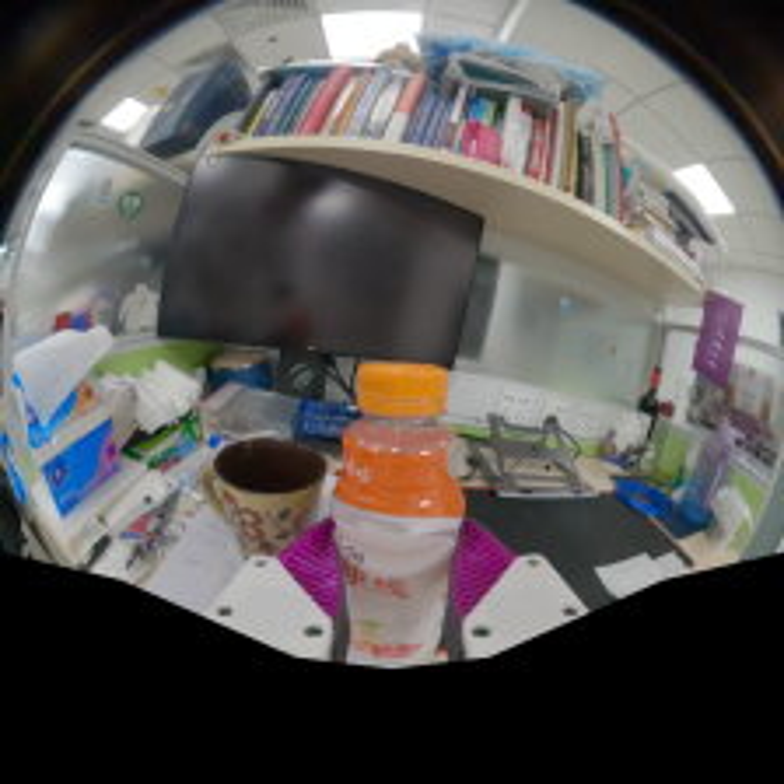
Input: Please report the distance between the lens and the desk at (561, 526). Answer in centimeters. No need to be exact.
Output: 37 centimeters
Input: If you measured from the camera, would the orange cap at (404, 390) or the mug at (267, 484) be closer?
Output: the orange cap
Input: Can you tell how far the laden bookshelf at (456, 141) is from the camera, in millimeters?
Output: 376 millimeters
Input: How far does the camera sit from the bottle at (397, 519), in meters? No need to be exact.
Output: 0.10 meters
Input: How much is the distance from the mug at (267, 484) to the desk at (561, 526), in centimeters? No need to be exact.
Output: 40 centimeters
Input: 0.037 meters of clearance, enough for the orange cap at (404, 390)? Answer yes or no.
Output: yes
